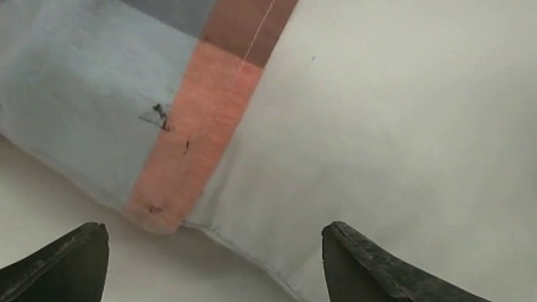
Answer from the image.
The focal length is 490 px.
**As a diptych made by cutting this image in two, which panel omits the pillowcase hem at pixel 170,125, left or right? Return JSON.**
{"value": "right"}

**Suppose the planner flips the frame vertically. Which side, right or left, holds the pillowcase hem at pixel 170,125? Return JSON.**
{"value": "left"}

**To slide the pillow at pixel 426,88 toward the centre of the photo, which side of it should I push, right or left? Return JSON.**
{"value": "right"}

